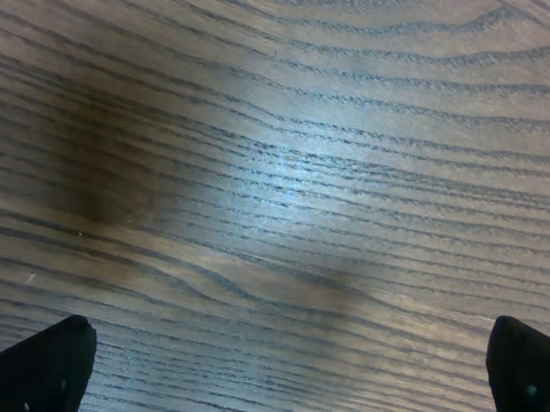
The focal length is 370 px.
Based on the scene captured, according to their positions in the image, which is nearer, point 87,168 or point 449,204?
point 87,168

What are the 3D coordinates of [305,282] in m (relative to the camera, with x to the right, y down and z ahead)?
(0.011, 0.029, 0.139)

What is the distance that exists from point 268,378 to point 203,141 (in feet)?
0.30

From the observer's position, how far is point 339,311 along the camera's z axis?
14.3cm

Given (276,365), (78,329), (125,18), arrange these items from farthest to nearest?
(276,365) > (125,18) > (78,329)

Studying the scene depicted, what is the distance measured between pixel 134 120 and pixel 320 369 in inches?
4.48

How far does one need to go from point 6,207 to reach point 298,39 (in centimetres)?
11.0

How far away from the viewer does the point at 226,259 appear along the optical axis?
13.3 cm

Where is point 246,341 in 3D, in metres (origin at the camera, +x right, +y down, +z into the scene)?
(-0.010, 0.050, 0.138)

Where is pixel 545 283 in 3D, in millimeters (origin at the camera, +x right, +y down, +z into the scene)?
(120, 34, 160)

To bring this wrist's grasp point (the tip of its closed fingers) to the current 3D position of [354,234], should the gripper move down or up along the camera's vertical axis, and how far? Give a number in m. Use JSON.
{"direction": "up", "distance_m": 0.023}

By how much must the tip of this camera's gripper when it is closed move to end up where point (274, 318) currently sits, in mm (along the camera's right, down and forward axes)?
(-2, 8, 44)

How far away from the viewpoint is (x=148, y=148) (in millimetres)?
124

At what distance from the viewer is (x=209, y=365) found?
13.6 centimetres

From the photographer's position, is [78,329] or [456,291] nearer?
[78,329]

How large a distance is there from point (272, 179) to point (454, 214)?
0.250 ft

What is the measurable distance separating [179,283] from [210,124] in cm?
5.6

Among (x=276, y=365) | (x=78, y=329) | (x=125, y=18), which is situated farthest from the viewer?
(x=276, y=365)

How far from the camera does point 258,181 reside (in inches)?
5.20

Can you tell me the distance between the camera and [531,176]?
0.15 metres

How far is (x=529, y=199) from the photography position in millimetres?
154

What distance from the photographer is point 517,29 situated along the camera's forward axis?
144 millimetres

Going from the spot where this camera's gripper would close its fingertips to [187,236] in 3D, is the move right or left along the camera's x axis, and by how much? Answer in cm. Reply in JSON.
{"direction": "left", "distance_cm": 3.2}

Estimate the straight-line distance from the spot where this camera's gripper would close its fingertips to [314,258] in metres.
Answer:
0.05

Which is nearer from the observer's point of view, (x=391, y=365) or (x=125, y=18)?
(x=125, y=18)

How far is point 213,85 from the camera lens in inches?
4.95

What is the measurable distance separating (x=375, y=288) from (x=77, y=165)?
0.12m
